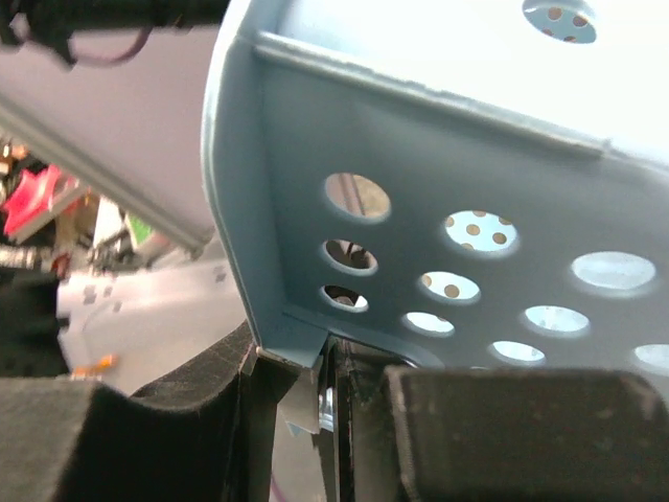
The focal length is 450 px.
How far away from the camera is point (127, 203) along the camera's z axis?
2.194ft

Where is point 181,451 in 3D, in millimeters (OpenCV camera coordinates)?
(-17, 22, 50)

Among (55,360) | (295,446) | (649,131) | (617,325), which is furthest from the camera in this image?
(295,446)

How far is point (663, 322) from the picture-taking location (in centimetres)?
8.2

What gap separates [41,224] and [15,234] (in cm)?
7.8

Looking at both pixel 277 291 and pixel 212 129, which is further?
pixel 277 291

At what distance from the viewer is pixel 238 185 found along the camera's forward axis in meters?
0.07

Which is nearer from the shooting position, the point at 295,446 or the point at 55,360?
the point at 55,360

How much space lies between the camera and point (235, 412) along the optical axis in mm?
70

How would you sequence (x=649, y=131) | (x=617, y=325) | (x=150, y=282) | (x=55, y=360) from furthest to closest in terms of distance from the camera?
(x=150, y=282), (x=55, y=360), (x=617, y=325), (x=649, y=131)

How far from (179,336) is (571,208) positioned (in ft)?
1.24

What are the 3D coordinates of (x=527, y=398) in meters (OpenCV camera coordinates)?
(0.014, 0.011, 0.033)

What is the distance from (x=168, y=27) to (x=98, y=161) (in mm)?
453

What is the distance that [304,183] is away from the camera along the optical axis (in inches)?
3.00

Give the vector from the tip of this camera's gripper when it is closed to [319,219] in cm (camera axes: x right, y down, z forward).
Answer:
(0.5, -2.4, -6.7)

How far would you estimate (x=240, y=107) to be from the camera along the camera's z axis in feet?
0.21

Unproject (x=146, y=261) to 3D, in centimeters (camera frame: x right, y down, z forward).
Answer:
(-34.6, 2.0, 82.8)

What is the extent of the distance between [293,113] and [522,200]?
0.117 feet

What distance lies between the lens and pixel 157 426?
4.4cm

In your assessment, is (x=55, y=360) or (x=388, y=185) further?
(x=55, y=360)

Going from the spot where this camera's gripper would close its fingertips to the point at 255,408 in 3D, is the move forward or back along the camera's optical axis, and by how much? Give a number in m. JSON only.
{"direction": "back", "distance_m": 0.062}

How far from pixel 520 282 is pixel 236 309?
1.146 ft

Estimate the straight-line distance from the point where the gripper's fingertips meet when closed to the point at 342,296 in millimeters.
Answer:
48

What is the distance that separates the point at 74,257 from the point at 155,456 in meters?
1.19

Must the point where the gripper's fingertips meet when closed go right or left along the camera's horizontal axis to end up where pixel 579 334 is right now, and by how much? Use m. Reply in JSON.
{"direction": "right", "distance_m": 0.057}

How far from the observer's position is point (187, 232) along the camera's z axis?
76.2 centimetres

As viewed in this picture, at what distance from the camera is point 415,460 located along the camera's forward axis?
0.03 m
